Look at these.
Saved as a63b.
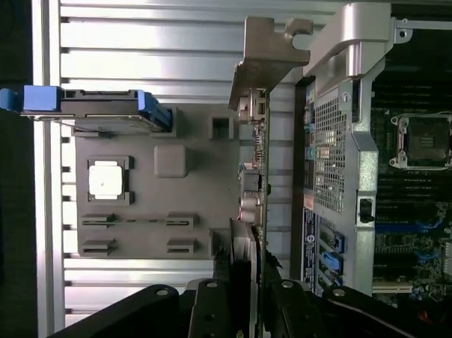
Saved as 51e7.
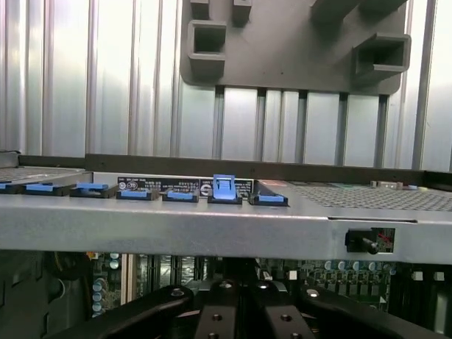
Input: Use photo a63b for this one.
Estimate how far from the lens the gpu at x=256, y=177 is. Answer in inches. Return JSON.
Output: {"result_in": 6}
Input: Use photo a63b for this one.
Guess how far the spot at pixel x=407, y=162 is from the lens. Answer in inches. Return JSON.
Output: {"result_in": 15}
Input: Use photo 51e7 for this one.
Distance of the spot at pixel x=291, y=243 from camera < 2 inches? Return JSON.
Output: {"result": false}
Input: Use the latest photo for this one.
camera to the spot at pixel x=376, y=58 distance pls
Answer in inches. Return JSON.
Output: {"result_in": 10}
